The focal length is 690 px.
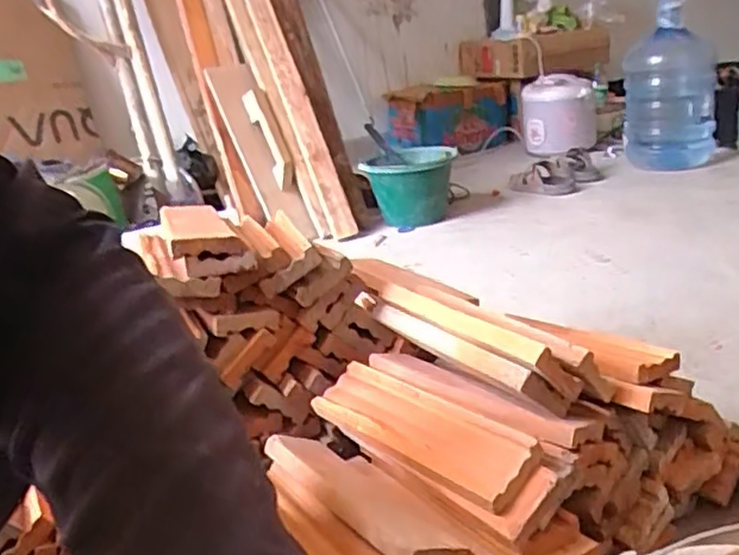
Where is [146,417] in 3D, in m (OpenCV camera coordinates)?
(-0.080, 0.050, 0.253)

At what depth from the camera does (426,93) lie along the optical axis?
2.593 metres

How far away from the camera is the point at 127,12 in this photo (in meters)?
1.981

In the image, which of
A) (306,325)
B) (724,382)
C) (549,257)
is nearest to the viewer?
(306,325)

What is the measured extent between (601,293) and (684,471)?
71.7cm

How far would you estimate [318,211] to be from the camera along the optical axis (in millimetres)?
1805

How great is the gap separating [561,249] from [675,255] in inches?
9.45

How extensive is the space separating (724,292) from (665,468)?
2.066ft

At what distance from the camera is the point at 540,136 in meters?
2.373

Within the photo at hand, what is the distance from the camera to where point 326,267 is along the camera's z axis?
681 millimetres

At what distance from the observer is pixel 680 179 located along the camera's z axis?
1.894 metres

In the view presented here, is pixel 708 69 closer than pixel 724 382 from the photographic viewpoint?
No

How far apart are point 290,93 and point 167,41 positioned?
0.580m

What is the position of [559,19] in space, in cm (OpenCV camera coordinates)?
(73.5, -99.4, 261.8)

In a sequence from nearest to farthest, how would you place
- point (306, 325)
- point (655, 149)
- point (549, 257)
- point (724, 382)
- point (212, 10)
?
point (306, 325) < point (724, 382) < point (549, 257) < point (212, 10) < point (655, 149)

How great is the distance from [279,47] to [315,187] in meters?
0.356

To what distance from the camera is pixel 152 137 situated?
6.779 feet

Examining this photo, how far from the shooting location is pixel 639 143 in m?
2.076

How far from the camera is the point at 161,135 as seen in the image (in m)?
2.060

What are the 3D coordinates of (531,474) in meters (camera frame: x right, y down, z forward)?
(0.120, 0.145, 0.502)

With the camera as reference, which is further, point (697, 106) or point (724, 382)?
point (697, 106)

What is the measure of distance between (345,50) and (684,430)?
7.148 ft
